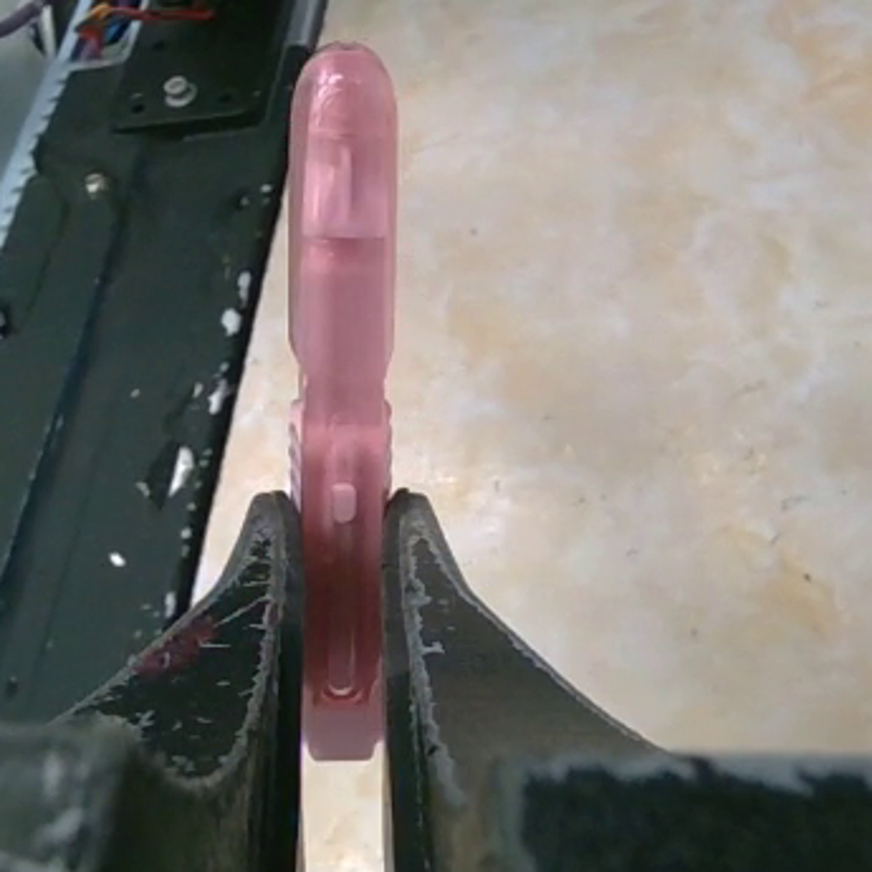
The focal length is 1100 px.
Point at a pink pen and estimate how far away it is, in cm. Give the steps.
Pixel: (342, 150)
Opposite edges: (342, 46), (342, 759)
Span in the image = 759 - 46 = 713 px
Actual span ~ 8.9 cm
Depth = focal length * actual span / span in the image = 1100 * 8.9 / 713 = 13.7 cm
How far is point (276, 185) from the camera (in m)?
0.431
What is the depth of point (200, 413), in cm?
37.7
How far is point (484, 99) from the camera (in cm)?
42.6
